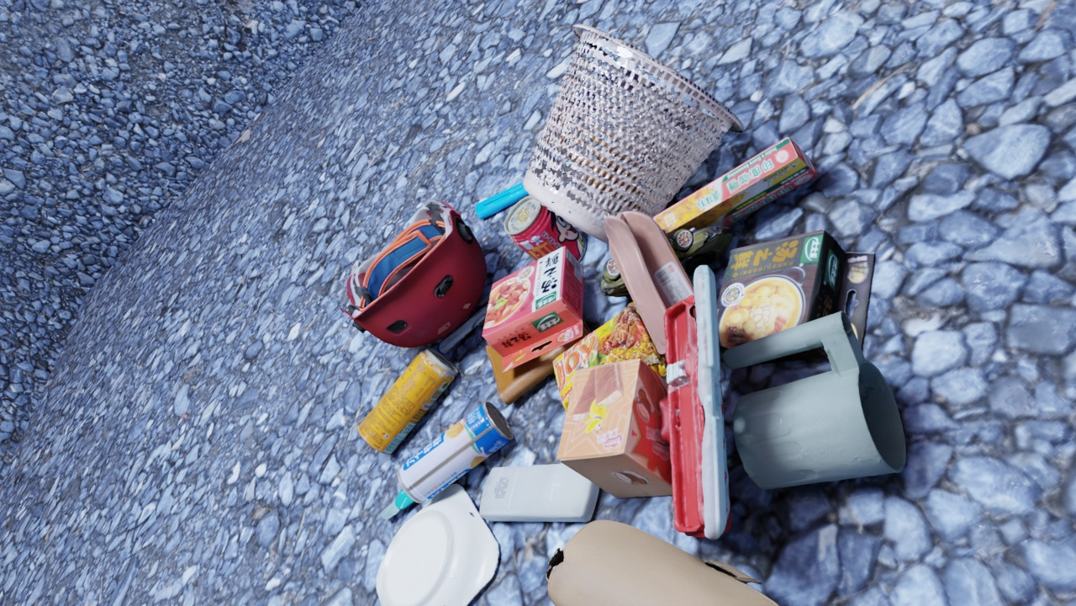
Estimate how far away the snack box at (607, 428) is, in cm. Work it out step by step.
Endpoints: (619, 361), (618, 498)
True size ≈ 12.6 cm
Apparent size = √((619 − 618)² + (498 − 361)²) = 137 px
Focal length ≈ 770 px
Depth = focal length × true size / apparent size = 770 × 12.6 / 137 = 70.8 cm
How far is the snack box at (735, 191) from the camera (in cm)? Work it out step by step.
Endpoints: (666, 234), (803, 152)
True size ≈ 16.6 cm
Apparent size = √((803 − 666)² + (234 − 152)²) = 160 px
Depth = focal length × true size / apparent size = 770 × 16.6 / 160 = 79.9 cm
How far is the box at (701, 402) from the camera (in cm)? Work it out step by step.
Endpoints: (696, 271), (711, 540)
True size ≈ 21.6 cm
Apparent size = √((711 − 696)² + (540 − 271)²) = 269 px
Depth = focal length × true size / apparent size = 770 × 21.6 / 269 = 61.8 cm
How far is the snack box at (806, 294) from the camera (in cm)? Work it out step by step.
Endpoints: (718, 289), (871, 289)
True size ≈ 13.9 cm
Apparent size = 871 − 718 = 153 px
Depth = focal length × true size / apparent size = 770 × 13.9 / 153 = 70.0 cm
